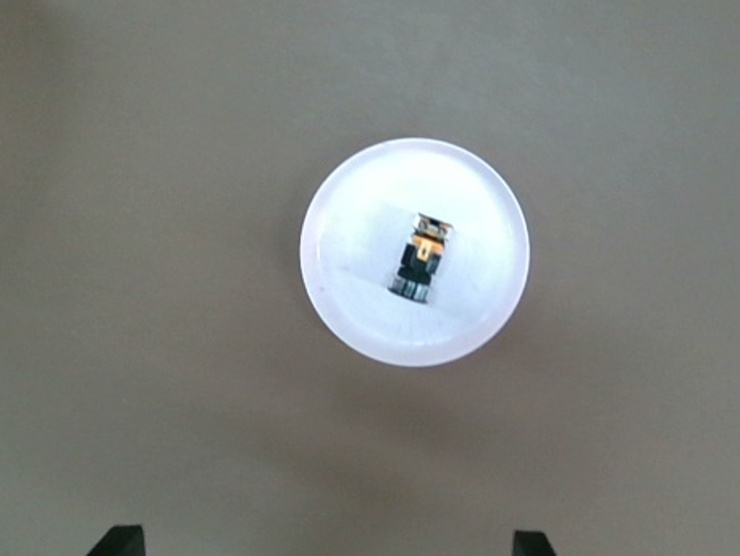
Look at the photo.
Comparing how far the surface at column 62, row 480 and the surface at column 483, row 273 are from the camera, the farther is the surface at column 62, row 480.
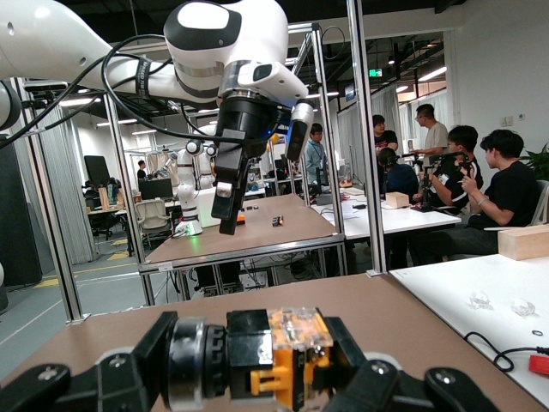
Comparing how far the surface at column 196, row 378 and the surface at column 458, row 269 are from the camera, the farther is the surface at column 458, row 269.
